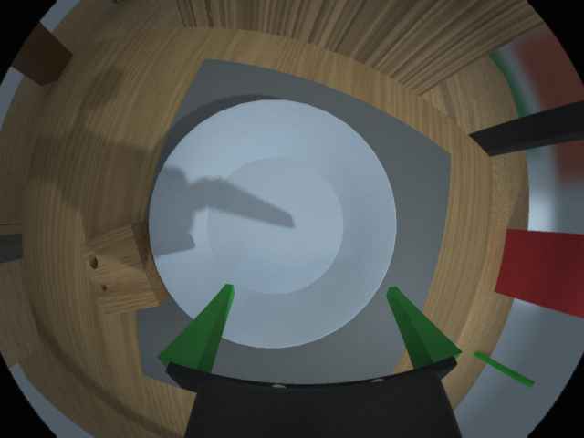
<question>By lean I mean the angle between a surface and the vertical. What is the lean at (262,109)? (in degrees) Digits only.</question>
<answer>60</answer>
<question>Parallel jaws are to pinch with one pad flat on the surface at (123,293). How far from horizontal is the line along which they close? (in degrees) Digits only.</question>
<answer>90</answer>
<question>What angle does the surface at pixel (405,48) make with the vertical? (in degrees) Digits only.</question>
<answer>0</answer>
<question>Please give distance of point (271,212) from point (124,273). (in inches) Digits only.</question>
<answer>5</answer>
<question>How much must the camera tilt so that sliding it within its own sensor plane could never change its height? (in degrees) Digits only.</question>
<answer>10</answer>
